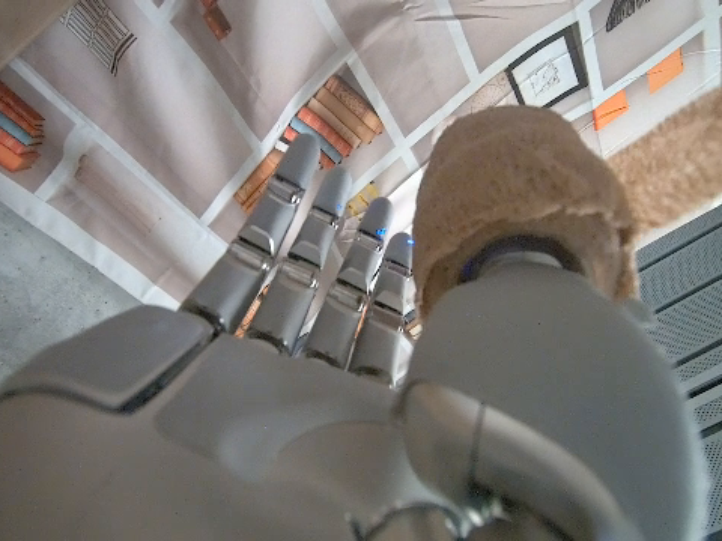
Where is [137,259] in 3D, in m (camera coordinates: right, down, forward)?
(-0.409, -0.019, 0.593)

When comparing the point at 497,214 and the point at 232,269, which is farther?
the point at 232,269

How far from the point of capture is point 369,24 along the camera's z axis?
19.62 inches

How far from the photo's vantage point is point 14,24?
367 millimetres

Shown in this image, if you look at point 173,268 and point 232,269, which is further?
point 173,268

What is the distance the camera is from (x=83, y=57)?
44.8 cm

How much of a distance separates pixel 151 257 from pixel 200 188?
15.9cm

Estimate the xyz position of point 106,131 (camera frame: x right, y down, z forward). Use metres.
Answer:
(-0.382, -0.192, 0.490)

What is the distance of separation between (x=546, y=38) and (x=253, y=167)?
0.499 m

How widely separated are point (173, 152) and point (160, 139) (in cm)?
2.4

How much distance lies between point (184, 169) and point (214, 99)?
0.113 m

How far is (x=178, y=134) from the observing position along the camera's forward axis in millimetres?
515

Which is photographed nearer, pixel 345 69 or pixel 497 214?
pixel 497 214

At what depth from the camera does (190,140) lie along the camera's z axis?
1.714ft

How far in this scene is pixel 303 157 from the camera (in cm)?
13.8

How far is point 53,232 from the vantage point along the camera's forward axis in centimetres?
53.6

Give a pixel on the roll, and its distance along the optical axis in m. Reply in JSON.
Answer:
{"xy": [519, 190], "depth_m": 0.082}

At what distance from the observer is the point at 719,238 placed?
1304 mm
